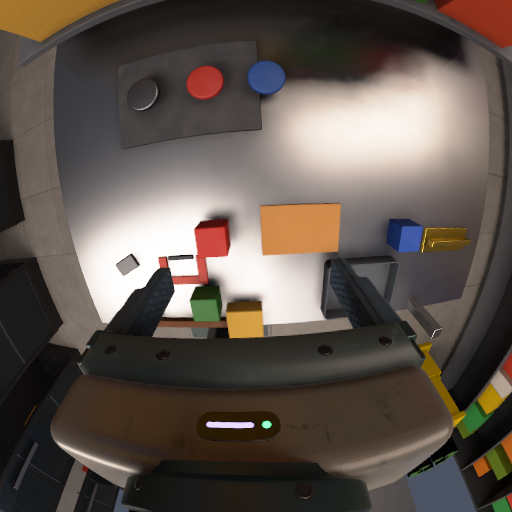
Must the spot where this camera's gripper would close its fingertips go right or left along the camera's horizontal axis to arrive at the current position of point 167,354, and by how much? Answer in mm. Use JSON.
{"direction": "left", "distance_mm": 24}

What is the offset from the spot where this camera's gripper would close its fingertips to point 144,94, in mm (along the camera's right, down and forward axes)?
(-166, -259, 118)

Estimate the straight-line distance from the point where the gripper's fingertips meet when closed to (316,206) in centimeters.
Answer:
27.0

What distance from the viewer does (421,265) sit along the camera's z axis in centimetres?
44.8

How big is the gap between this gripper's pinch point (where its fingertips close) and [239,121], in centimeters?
27.7

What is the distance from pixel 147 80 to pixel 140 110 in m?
0.050

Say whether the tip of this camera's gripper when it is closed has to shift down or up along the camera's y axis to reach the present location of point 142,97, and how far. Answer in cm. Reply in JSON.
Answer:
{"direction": "up", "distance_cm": 25.5}

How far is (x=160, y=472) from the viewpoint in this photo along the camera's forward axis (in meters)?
0.032

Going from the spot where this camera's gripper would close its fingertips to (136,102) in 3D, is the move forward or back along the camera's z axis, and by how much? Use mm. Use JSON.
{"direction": "forward", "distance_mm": 122}

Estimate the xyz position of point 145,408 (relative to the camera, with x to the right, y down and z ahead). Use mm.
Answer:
(-28, 39, 48)

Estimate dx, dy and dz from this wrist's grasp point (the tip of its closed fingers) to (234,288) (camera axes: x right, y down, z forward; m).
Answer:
(-0.038, 0.049, 0.299)

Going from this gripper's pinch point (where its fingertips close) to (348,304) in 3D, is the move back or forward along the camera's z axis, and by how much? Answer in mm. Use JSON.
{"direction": "back", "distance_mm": 36}

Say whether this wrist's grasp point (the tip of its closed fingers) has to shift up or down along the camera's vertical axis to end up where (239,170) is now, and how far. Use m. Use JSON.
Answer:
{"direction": "up", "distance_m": 0.153}

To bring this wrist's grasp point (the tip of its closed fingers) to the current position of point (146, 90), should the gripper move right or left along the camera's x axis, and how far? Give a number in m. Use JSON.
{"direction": "left", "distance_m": 0.163}

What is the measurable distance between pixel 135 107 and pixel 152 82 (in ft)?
0.154

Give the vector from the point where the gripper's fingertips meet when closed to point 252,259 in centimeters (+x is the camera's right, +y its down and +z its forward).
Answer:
(-0.3, -0.7, 27.5)

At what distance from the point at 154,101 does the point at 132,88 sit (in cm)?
4.9

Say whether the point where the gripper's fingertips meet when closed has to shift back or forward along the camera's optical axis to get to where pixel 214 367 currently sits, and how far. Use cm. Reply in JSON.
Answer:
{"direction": "back", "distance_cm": 10.0}

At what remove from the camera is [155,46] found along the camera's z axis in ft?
0.912

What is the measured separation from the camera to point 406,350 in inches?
2.40
